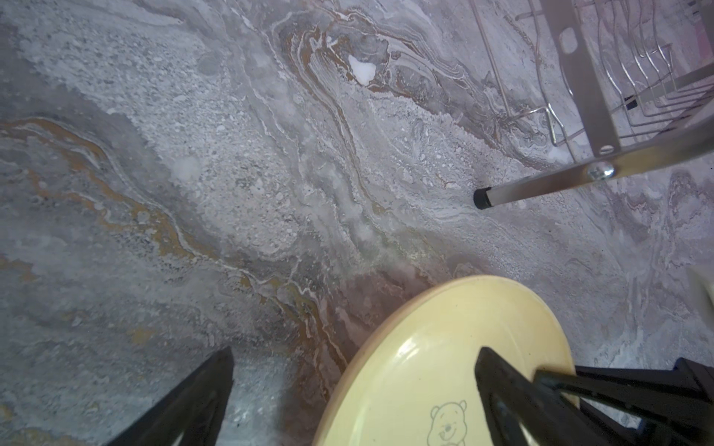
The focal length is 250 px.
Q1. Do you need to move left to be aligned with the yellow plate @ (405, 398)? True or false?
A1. False.

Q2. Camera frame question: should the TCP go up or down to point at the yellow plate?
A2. Down.

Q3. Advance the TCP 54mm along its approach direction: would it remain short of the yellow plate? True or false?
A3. False.

